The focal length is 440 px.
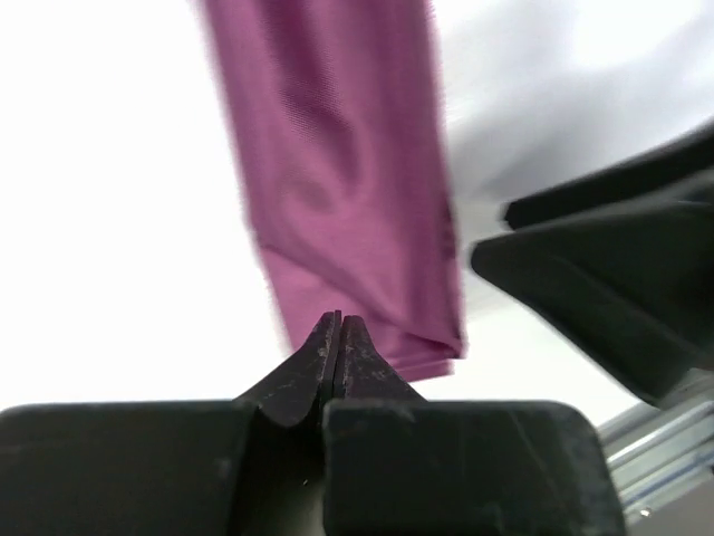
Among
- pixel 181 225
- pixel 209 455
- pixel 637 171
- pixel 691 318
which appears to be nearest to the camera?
pixel 209 455

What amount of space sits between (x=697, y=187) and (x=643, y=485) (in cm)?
33.5

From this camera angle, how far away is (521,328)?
0.828ft

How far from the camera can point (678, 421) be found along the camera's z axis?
33.2 cm

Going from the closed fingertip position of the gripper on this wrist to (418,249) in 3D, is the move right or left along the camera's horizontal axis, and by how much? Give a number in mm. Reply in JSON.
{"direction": "right", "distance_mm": 30}

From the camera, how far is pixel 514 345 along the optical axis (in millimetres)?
255

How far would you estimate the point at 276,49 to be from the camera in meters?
0.16

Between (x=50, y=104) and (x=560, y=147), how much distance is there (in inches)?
8.64

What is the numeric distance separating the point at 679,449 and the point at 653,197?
322 millimetres

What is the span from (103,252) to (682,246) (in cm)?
20.1

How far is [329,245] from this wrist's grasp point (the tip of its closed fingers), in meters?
0.04

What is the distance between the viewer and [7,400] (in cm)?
18.4

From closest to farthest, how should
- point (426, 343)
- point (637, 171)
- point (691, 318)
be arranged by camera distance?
point (691, 318), point (637, 171), point (426, 343)

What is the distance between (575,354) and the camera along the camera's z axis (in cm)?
27.2

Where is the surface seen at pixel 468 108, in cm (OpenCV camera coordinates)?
(4.9, -7.5, 19.6)

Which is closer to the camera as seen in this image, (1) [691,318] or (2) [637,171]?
(1) [691,318]

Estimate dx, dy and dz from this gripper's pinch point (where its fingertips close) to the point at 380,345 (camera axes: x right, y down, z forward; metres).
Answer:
(0.015, 0.016, 0.046)

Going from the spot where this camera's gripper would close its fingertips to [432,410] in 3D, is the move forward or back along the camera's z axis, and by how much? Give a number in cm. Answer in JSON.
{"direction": "back", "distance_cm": 11.5}

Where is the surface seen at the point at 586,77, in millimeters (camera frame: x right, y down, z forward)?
(108, -94, 207)

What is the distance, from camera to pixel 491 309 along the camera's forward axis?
9.49 inches

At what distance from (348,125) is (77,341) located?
145mm

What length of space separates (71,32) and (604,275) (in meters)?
0.19

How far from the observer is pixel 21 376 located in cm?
18.3

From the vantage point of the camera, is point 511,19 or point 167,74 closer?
point 167,74

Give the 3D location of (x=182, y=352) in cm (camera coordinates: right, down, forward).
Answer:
(-8.1, 3.6, 19.8)

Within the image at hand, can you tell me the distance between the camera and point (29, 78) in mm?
149
